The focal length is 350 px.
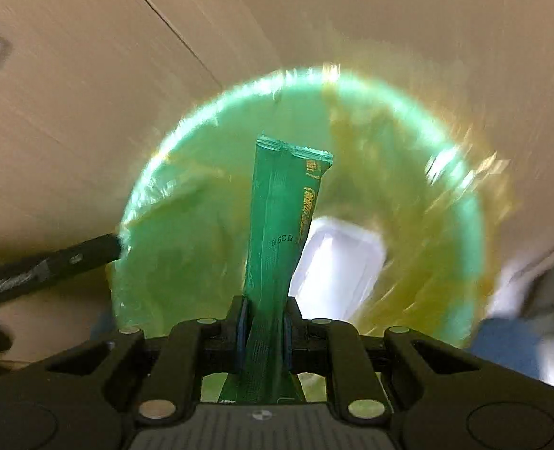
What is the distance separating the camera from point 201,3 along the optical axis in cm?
27.0

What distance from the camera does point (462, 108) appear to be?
9.69 inches

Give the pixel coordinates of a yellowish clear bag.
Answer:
(414, 165)

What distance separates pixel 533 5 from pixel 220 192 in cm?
31.2

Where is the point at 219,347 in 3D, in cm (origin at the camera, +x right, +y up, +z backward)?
(-1.5, -3.3, -9.0)

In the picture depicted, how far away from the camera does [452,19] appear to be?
0.173 metres

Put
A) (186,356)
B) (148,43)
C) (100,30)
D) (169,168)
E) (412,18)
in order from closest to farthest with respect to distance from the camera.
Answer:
1. (186,356)
2. (412,18)
3. (100,30)
4. (148,43)
5. (169,168)

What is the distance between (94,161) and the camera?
297 millimetres

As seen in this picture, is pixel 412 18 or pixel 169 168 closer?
pixel 412 18

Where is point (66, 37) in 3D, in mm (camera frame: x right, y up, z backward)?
(-164, 148, -215)

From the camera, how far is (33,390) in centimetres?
5.2

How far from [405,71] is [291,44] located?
107 mm

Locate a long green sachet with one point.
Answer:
[284, 226]

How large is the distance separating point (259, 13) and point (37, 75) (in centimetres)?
19.1

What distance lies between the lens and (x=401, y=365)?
0.075m

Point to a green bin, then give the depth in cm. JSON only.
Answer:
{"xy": [181, 184], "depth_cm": 33.4}

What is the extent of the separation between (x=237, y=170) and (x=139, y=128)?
10.7cm

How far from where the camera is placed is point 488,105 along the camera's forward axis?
0.224 metres

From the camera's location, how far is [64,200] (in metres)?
0.296

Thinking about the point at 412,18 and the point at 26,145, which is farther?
the point at 26,145
